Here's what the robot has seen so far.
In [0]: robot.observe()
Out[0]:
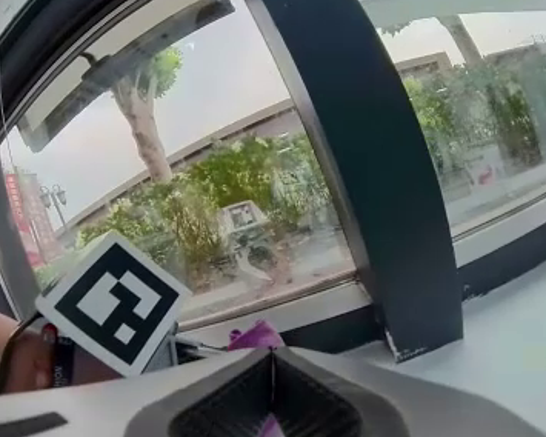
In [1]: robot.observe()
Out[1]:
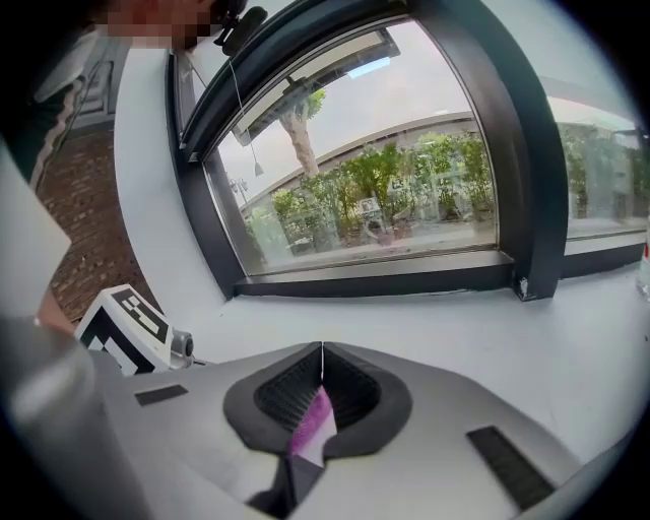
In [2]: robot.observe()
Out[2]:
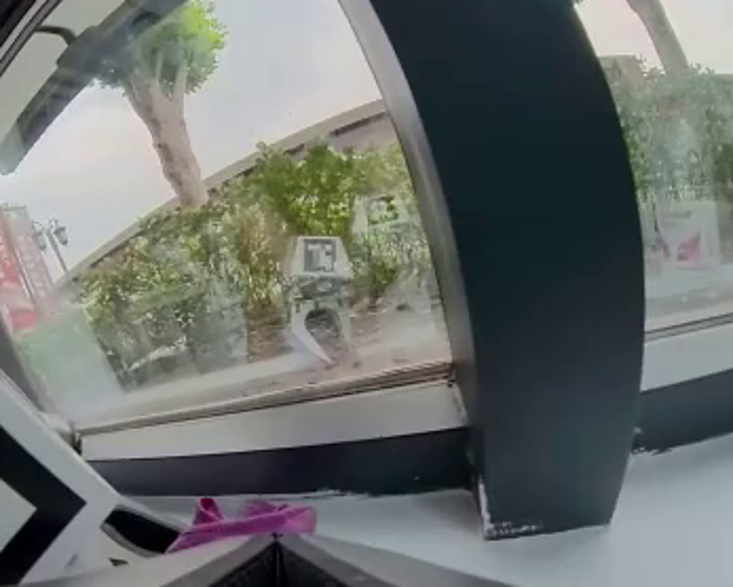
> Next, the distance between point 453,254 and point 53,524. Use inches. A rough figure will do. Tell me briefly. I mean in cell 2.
I'd say 6 inches.
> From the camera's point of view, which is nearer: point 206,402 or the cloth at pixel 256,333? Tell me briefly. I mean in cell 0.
Point 206,402 is the nearer one.
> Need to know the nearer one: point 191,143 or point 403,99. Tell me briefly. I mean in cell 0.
That's point 403,99.
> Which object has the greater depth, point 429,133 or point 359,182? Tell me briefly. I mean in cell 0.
The farther one is point 429,133.
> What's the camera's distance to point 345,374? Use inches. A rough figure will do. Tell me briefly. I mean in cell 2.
Approximately 11 inches.
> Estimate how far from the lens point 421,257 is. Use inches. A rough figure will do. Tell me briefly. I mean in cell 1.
That's 12 inches.
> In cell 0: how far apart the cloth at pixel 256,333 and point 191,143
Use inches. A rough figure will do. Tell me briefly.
Somewhere around 11 inches.
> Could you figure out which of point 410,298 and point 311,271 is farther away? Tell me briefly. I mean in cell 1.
Farther: point 311,271
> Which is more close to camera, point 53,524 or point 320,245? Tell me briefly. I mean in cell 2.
It looks like point 53,524 is nearer.
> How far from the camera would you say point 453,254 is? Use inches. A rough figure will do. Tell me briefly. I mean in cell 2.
Close to 5 inches.
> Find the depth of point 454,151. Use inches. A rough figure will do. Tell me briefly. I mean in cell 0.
I'd say 12 inches.
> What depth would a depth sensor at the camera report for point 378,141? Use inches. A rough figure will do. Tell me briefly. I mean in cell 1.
Its depth is about 11 inches.
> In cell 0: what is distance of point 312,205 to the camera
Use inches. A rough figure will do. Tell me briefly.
It's 13 inches away.
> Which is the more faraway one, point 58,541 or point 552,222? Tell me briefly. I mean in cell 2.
Probably point 552,222.
